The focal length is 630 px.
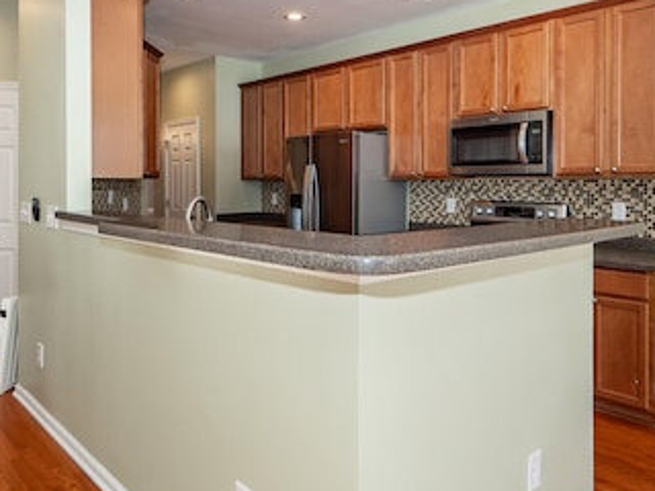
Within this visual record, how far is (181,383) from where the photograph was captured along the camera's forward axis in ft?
6.80

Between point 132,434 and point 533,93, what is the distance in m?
3.05

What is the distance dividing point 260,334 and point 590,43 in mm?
2989

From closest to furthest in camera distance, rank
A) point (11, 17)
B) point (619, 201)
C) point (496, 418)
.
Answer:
point (496, 418), point (619, 201), point (11, 17)

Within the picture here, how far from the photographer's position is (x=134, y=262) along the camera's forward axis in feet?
7.85

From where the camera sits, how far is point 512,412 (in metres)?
1.92

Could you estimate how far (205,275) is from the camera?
1917mm

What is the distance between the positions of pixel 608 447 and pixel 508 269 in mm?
1720

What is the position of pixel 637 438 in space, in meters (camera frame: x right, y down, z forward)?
(1.57, 0.98, 3.18)

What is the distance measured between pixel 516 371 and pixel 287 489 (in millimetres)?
792

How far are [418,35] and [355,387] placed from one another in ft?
13.7

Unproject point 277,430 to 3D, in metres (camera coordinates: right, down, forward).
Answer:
(-0.13, 0.48, 1.63)

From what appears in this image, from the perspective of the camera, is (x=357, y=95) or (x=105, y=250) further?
(x=357, y=95)

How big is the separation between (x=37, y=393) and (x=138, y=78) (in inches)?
71.9

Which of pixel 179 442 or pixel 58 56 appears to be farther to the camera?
pixel 58 56

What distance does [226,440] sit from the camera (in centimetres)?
184

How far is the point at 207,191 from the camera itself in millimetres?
6509

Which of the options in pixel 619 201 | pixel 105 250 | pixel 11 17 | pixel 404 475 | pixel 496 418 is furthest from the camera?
pixel 11 17

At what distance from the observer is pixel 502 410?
6.13ft

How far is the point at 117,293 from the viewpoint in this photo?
254 cm

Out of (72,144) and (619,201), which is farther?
(619,201)

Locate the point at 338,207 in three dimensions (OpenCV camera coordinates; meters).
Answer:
(0.09, -0.29, 5.02)

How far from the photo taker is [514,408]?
6.32ft
